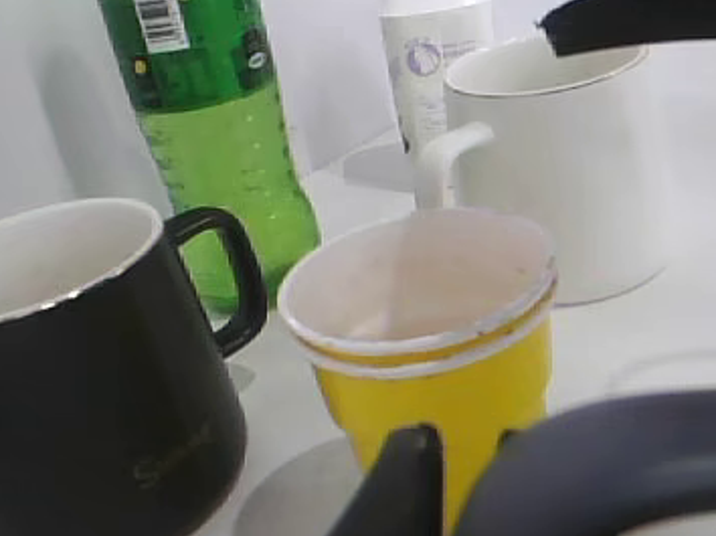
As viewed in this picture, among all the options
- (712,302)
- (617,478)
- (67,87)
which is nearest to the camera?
(617,478)

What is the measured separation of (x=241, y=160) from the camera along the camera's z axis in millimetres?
417

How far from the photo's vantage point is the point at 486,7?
49.8 cm

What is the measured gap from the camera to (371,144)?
616 millimetres

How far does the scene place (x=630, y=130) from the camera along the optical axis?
0.371 metres

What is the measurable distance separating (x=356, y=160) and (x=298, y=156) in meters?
0.035

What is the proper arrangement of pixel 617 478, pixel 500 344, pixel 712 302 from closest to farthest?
pixel 617 478, pixel 500 344, pixel 712 302

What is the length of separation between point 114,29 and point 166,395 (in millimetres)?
166

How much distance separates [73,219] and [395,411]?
15.5 cm

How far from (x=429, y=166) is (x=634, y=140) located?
8.0cm

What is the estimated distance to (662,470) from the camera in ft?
0.235

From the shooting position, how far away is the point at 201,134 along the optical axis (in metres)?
0.407

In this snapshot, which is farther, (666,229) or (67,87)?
(67,87)

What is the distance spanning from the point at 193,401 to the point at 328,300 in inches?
2.53

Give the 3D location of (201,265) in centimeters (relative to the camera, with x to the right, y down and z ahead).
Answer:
(-6.6, -0.1, 42.6)

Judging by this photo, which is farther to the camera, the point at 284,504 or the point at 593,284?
the point at 593,284

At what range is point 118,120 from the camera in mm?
492

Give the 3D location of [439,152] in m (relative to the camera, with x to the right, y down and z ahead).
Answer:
(0.030, -0.043, 0.368)

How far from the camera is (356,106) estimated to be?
61.7cm

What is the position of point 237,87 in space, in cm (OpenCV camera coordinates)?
(-4.8, -7.2, 40.3)

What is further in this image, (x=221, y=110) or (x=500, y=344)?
(x=221, y=110)

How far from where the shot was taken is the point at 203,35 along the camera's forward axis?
1.279 ft
